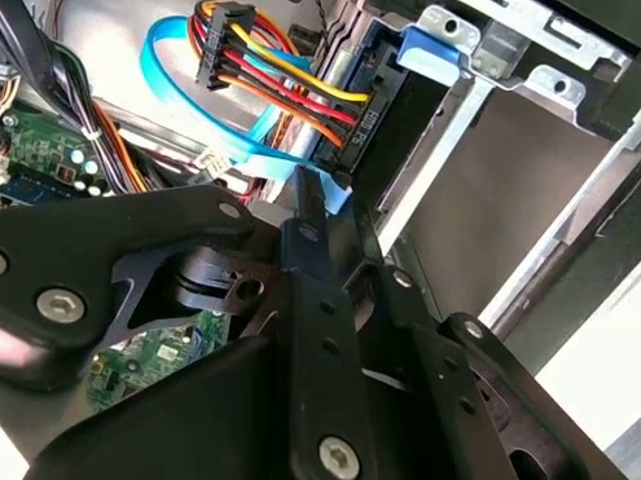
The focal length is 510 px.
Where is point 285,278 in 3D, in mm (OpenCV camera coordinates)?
(-7, 7, 98)

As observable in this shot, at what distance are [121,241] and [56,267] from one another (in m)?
0.013

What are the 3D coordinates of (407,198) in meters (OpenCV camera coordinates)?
(0.028, -0.013, 0.166)

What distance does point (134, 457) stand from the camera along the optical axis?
0.059 metres

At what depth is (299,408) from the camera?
6.8cm

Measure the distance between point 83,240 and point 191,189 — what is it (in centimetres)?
3.3

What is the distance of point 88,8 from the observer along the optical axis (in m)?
0.275

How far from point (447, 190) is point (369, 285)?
18.6 cm

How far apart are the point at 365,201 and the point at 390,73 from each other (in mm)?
41

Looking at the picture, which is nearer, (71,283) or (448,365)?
(71,283)

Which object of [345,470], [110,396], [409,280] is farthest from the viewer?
[110,396]

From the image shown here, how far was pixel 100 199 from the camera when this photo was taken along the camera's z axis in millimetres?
91

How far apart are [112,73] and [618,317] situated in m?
0.384

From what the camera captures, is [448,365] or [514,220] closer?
[448,365]

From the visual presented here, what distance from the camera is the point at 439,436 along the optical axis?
0.077 metres

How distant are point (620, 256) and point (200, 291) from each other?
0.404 ft

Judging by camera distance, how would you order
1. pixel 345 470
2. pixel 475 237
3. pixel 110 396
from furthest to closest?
1. pixel 110 396
2. pixel 475 237
3. pixel 345 470

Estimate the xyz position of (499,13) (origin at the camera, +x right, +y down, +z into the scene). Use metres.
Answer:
(0.044, -0.056, 0.128)

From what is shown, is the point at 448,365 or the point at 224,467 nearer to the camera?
the point at 224,467

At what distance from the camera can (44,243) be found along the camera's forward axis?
0.075 m

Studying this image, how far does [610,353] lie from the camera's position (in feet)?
1.317

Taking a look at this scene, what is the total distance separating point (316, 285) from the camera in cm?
9.5

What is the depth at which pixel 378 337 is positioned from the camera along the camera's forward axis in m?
0.110
